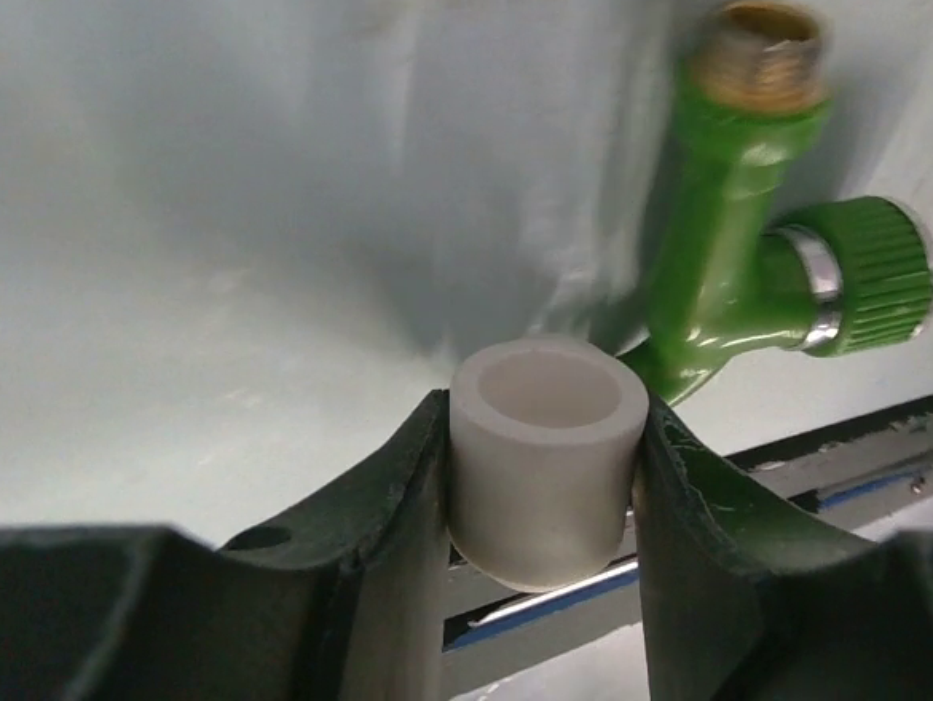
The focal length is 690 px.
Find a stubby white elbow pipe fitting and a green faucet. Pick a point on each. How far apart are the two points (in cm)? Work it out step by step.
Stubby white elbow pipe fitting: pixel (549, 404), depth ≈ 12.8 cm
Green faucet: pixel (817, 285), depth ≈ 15.3 cm
Difference in the image plane ≈ 6.4 cm
Depth difference = 15.3 - 12.8 = 2.5 cm
Total distance = sqrt(difference in the image plane^2 + depth difference^2) = sqrt(6.4^2 + 2.5^2) = 6.9 cm
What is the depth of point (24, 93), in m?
0.085
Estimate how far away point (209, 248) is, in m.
0.111
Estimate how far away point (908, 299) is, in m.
0.157
